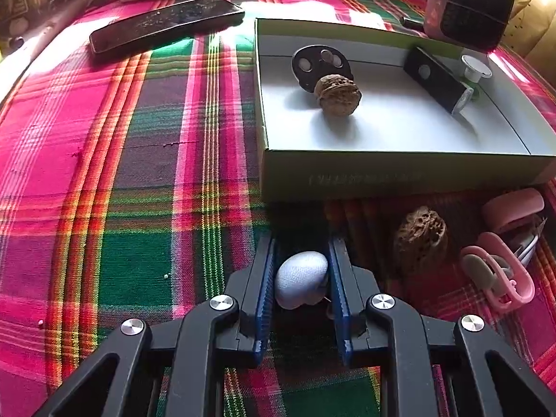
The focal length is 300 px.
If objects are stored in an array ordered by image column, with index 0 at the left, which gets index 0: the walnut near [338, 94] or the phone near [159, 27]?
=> The phone.
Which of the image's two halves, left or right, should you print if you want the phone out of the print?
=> Right.
